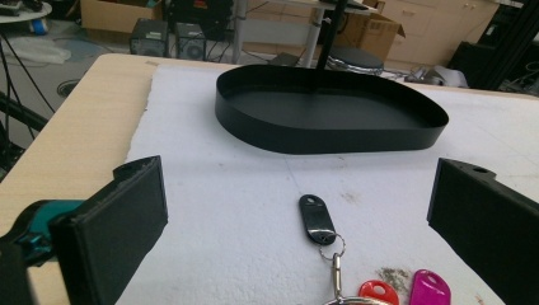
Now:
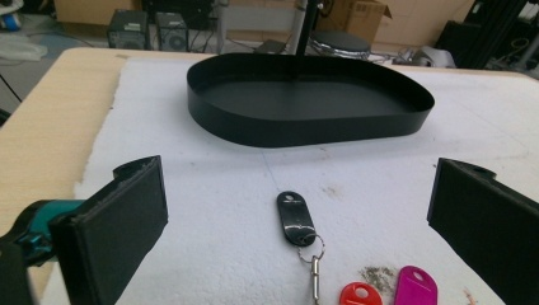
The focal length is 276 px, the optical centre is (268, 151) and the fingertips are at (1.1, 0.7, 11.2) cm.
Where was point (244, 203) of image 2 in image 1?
[269, 203]
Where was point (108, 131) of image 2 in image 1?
[143, 131]
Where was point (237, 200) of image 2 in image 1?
[262, 199]
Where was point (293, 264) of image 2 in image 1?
[314, 261]
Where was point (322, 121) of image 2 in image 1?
[341, 131]
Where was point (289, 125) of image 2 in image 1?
[311, 133]
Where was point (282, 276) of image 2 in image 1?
[305, 270]
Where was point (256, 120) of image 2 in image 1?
[281, 127]
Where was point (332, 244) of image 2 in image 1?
[351, 245]
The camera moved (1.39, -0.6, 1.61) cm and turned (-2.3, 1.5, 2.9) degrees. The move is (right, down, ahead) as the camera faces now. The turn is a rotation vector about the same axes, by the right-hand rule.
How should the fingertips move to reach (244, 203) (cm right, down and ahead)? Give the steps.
Same point in image 1: (269, 203)
Lens distortion: small
Corrected for the turn = (269, 203) rotated by (2.3, -1.5, -2.9) degrees = (264, 192)
Shift in x = 264 - 244 = 20 px
Pixels from centre = 264 - 268 = -4 px
Depth = (focal length × move right - pixels from centre × move ahead) / shift = (276 × 1.39 - (-4) × 1.61) / 20 = (383.64 - (-6.44)) / 20 = 390.08 / 20 = 19.5 cm
Right of the camera = (x - centre x) × depth / focal length = (244 - 268) × 19.5 / 276 = -1.7 cm
Down from the camera = (y - centre y) × depth / focal length = (203 - 151) × 19.5 / 276 = 3.7 cm
From the fingertips = (right, down, depth) - fingertips = (-1.7, 3.7, 19.5) - (1.1, 0.7, 11.2) = (-2.8, 3.0, 8.3) cm
Between the fingers? no
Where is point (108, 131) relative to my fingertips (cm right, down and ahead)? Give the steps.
Same point in image 1: (143, 131)
Lens distortion: small
Corrected for the turn = (143, 131) rotated by (2.3, -1.5, -2.9) degrees = (133, 126)
Shift in x = 133 - 108 = 25 px
Pixels from centre = 133 - 268 = -135 px
Depth = (focal length × move right - pixels from centre × move ahead) / shift = (276 × 1.39 - (-135) × 1.61) / 25 = (383.64 - (-217.35)) / 25 = 600.99 / 25 = 24.0 cm
Right of the camera = (x - centre x) × depth / focal length = (108 - 268) × 24.0 / 276 = -13.9 cm
Down from the camera = (y - centre y) × depth / focal length = (131 - 151) × 24.0 / 276 = -1.7 cm
From the fingertips = (right, down, depth) - fingertips = (-13.9, -1.7, 24.0) - (1.1, 0.7, 11.2) = (-15.0, -2.4, 12.8) cm
Between the fingers? no
